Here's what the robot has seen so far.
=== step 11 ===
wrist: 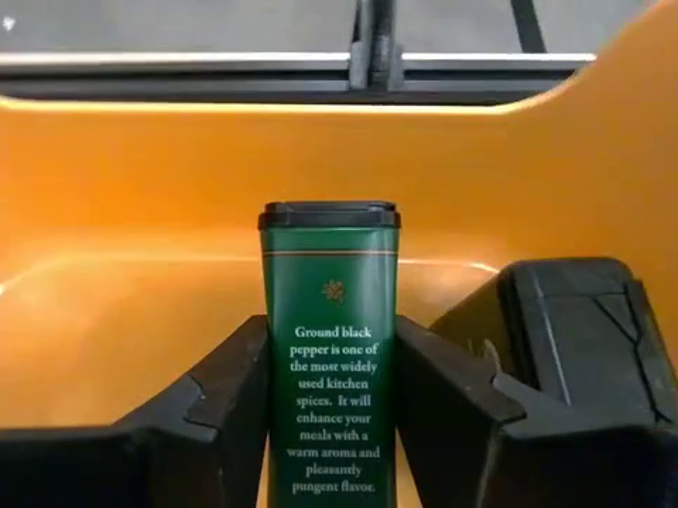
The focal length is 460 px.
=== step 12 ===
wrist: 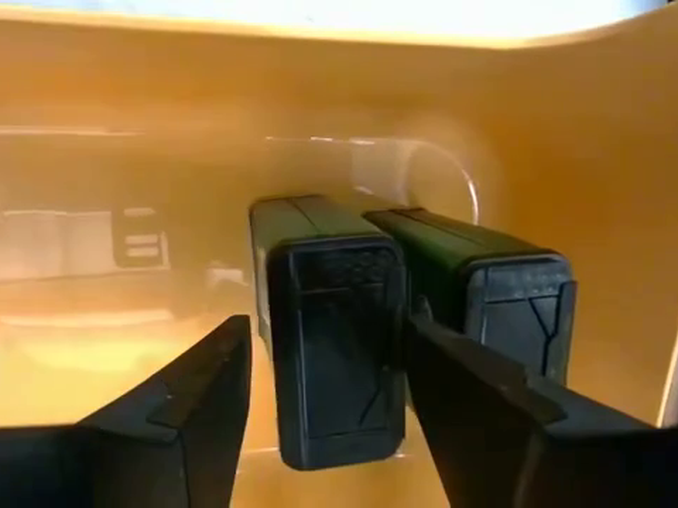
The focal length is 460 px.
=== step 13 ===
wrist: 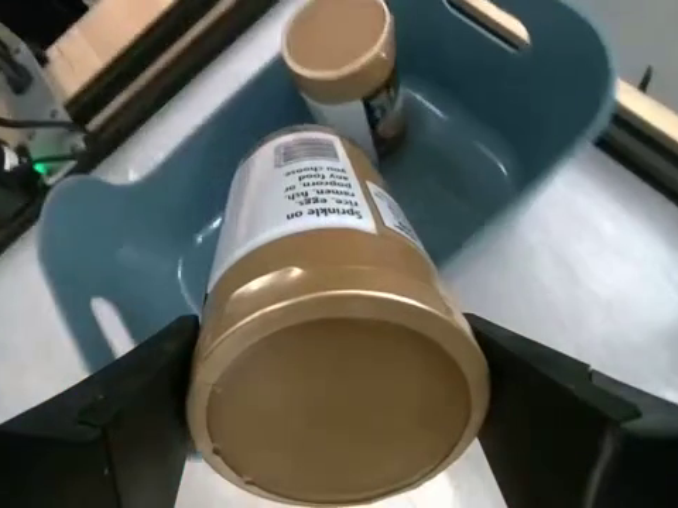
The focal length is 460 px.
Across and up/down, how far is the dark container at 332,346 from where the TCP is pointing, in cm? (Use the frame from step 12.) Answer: Left 0.1 centimetres / down 0.0 centimetres.
